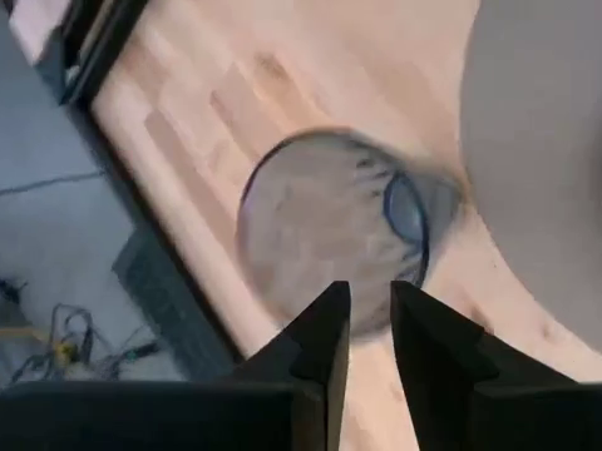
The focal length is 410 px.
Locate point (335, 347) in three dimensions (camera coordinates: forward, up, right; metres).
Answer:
(0.069, -0.021, 0.006)

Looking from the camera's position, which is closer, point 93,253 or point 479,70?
point 479,70

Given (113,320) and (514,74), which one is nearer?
(514,74)

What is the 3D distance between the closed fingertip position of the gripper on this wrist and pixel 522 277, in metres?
0.209

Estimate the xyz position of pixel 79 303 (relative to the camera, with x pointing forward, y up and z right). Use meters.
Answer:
(2.085, -0.386, -1.082)

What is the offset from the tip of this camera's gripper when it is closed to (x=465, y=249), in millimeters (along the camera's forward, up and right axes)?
(179, 2, 101)

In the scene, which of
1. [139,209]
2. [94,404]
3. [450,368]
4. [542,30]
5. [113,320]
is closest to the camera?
[94,404]

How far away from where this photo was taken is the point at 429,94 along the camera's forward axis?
0.945 ft

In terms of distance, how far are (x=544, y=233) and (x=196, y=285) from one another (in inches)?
13.18

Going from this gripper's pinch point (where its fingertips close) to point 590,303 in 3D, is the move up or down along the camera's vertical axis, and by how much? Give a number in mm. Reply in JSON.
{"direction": "down", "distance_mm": 31}

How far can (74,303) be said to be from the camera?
6.930 feet

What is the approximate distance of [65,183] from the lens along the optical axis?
200.9cm

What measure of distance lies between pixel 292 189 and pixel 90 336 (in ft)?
7.238

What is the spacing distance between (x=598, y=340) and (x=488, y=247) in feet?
0.299

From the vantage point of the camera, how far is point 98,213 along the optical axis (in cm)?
189.9

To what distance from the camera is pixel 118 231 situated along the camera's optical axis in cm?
183.6

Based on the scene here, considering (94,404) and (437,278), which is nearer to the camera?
(94,404)

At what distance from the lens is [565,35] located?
0.779 feet

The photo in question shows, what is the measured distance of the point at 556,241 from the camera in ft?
0.832

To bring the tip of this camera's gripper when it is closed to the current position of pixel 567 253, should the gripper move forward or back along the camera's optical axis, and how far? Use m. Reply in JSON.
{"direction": "forward", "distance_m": 0.143}

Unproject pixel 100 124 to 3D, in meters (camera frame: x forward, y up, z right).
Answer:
(0.498, 0.118, -0.233)

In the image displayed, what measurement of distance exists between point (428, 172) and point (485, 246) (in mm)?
68

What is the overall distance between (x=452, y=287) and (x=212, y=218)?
0.795 ft

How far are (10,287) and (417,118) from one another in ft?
9.128

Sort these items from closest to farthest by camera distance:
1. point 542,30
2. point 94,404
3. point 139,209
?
point 94,404
point 542,30
point 139,209

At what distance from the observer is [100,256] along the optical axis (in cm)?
193.6

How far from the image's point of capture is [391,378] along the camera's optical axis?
33.4 cm
